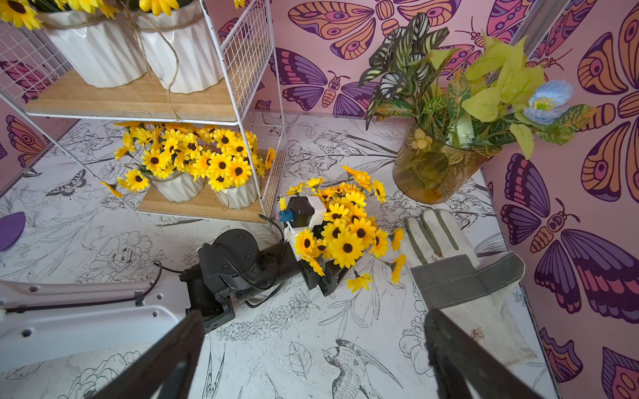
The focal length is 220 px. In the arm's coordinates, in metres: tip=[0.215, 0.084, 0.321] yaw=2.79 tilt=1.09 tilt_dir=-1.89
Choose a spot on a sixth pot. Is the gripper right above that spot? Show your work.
Sixth pot: pixel (345, 237)
Going straight down, the gripper lands at: (324, 356)
Error right in the image ~ 0.030 m
Error up in the image ~ 0.110 m
Image right, in the arm's axes = (cos(yaw), sin(yaw)) = (cos(2.79), sin(2.79)) = (-0.939, 0.344)
Image up, in the arm's axes = (-sin(yaw), cos(yaw)) = (-0.344, -0.939)
Move = error right * image right + error up * image up = 0.030 * (-0.939, 0.344) + 0.110 * (-0.344, -0.939) = (-0.066, -0.093) m
New position = tip + move = (0.215, 0.084) + (-0.066, -0.093) = (0.149, -0.009) m
Length of the move = sqrt((-0.066)**2 + (-0.093)**2) = 0.114 m
Lined up (within 0.02 m)? 0.114 >= 0.02, so no
